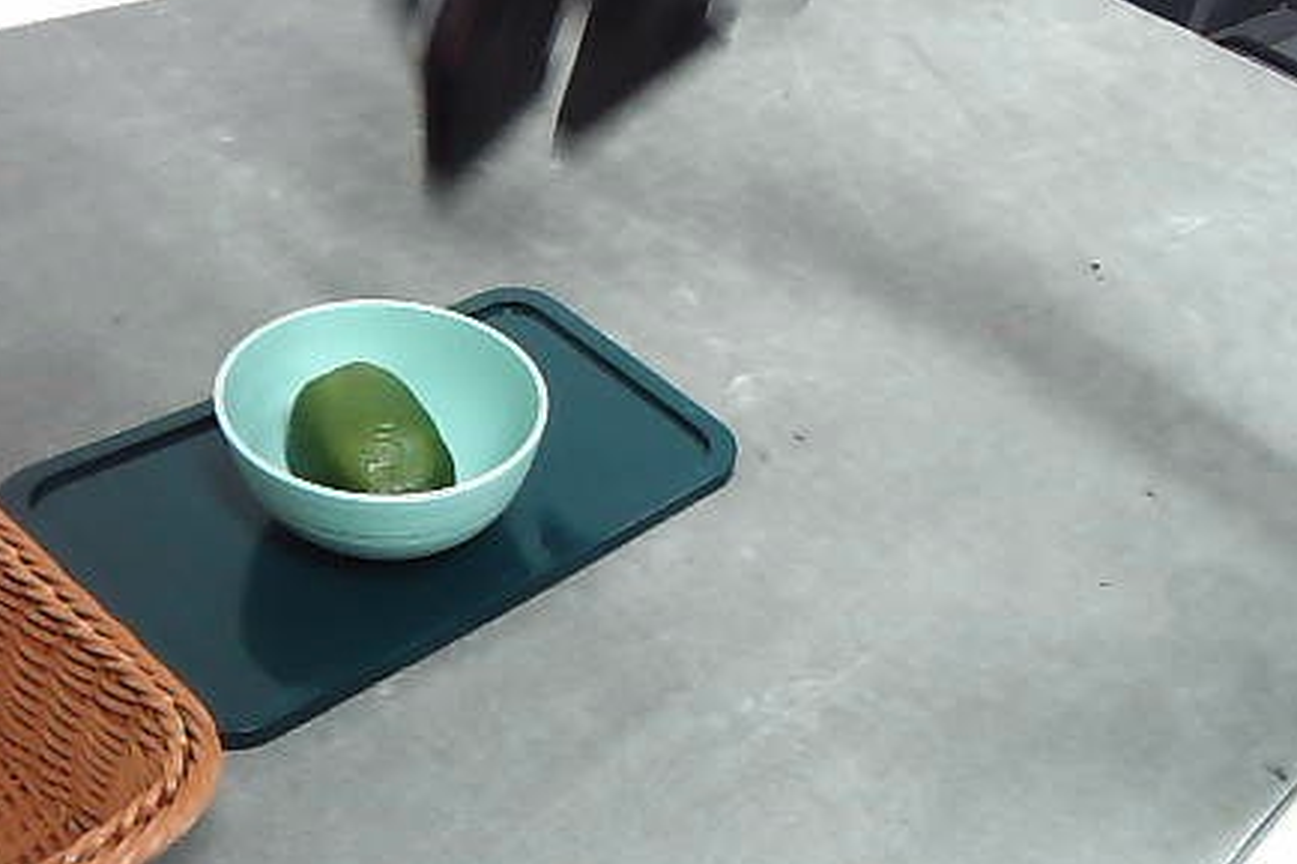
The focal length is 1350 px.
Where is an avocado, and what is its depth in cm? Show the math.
Location: (369, 432)
Endpoints: (288, 429), (437, 429)
Size in the image = 437 - 288 = 149 px
Actual size ~ 5.7 cm
Distance = focal length * actual size / size in the image = 1350 * 5.7 / 149 = 51.6 cm
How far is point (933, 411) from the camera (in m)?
0.66
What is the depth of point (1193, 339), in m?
0.74
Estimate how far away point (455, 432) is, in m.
0.56
